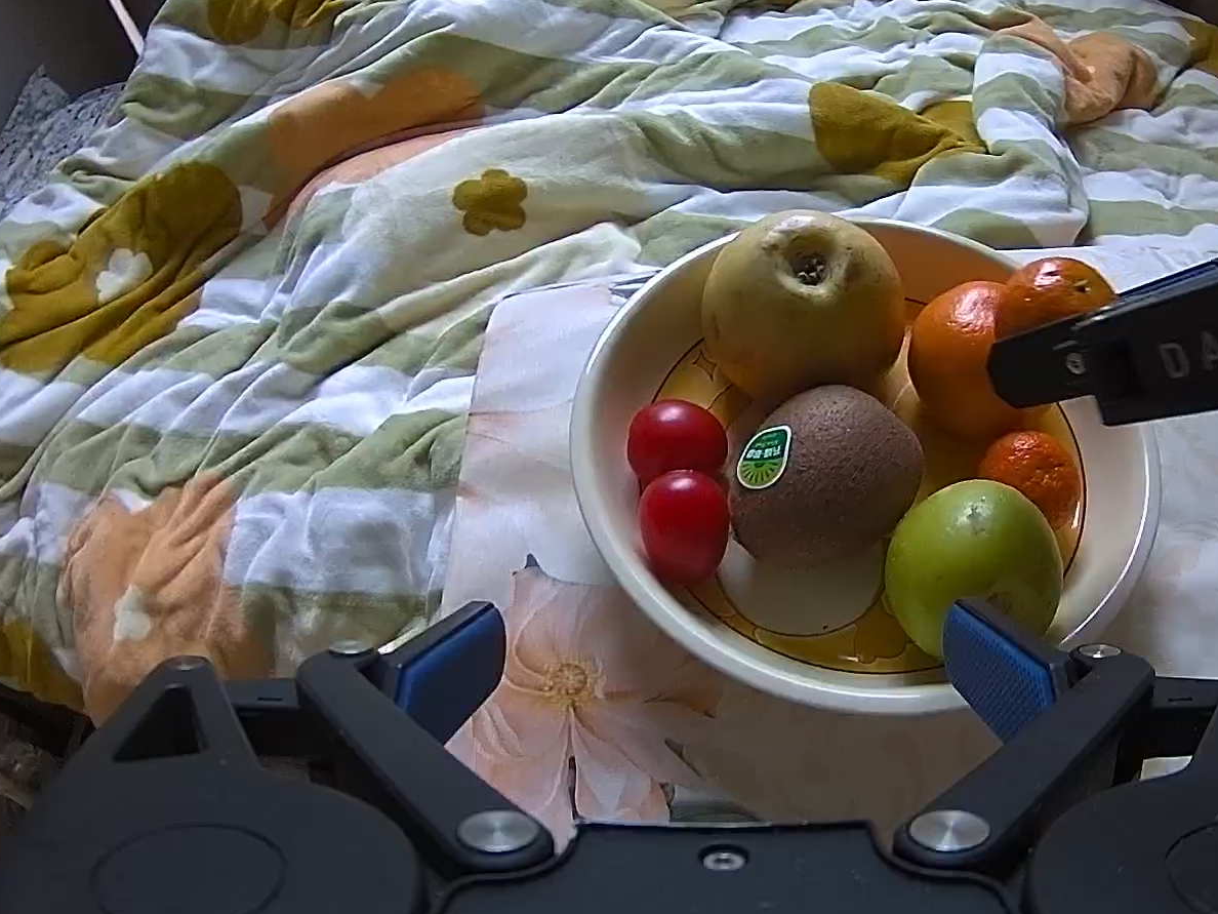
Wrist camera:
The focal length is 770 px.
Would you mind estimating how wide the cherry tomato is?
Options: 1 cm | 3 cm
3 cm
From the camera's point of view, is the bowl or the cherry tomato farther away?
Options: the cherry tomato | the bowl
the bowl
In three-dimensional space, how far apart are the cherry tomato seen at (x=683, y=526) and the bowl seen at (x=611, y=376)?
Options: 10 cm | 6 cm | 17 cm
6 cm
